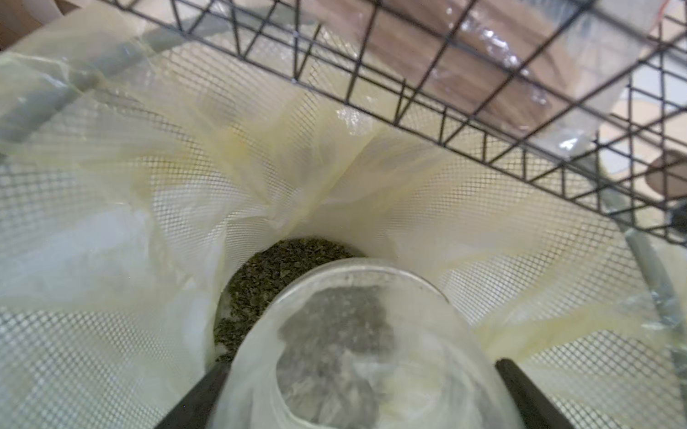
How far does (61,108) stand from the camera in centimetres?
11.0

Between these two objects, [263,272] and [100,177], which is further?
[263,272]

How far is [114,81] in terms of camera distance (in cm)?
11.6

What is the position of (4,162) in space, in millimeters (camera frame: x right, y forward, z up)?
(-110, 104, 16)

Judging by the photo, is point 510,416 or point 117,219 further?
point 117,219

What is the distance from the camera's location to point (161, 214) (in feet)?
0.58

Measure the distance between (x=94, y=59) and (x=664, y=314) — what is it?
0.23m

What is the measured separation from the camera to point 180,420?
7.5 cm

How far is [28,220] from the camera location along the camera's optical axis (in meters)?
0.12

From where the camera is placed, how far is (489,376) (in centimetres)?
7.8

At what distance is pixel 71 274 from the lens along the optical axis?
0.14m

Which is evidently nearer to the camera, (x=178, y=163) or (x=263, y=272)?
(x=178, y=163)

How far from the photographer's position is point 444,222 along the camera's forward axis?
0.19 metres

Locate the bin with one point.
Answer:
(30, 342)

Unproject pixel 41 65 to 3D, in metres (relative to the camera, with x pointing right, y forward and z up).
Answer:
(-0.101, 0.106, 0.046)

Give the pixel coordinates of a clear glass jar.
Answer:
[361, 395]

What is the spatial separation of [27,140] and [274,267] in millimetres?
240

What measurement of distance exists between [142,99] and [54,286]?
0.260 feet

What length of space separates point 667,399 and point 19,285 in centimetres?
24.0
